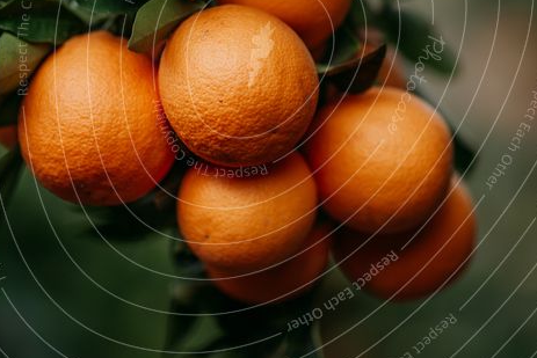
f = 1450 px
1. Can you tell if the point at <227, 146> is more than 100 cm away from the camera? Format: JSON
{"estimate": false}
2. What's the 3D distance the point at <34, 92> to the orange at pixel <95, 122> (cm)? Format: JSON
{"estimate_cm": 3.8}
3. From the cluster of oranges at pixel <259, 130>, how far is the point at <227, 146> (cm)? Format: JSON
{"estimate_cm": 1.5}
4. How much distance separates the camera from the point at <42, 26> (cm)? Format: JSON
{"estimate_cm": 64.9}
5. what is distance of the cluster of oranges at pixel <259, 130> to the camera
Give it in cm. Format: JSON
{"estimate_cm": 60.7}
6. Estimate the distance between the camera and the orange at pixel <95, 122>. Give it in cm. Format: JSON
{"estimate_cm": 62.6}
